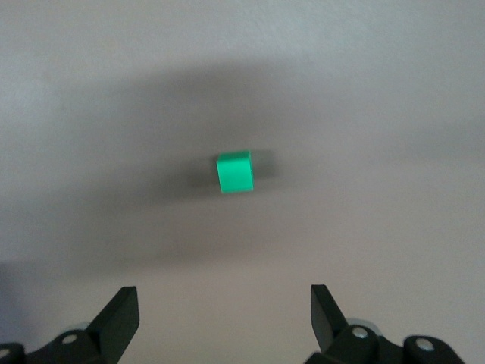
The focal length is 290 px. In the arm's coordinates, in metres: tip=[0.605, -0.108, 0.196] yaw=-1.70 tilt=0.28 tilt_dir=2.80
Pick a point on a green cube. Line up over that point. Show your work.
Green cube: pixel (235, 167)
Where the gripper would land: (242, 177)
Gap right in the picture ≈ -0.008 m
Gap up in the picture ≈ 0.012 m
Picture right, in the arm's axes = (cos(yaw), sin(yaw)) = (cos(-1.70), sin(-1.70)) = (-0.129, -0.992)
Picture up, in the arm's axes = (-sin(yaw), cos(yaw)) = (0.992, -0.129)
Move = gap right * picture right + gap up * picture up = -0.008 * (-0.129, -0.992) + 0.012 * (0.992, -0.129) = (0.013, 0.006) m
Target = tip + move = (0.605, -0.108) + (0.013, 0.006) = (0.618, -0.102) m
Length of the move = sqrt(0.013^2 + 0.006^2) = 0.014 m
Lined up to begin with (within 0.02 m)? 0.014 < 0.02, so yes
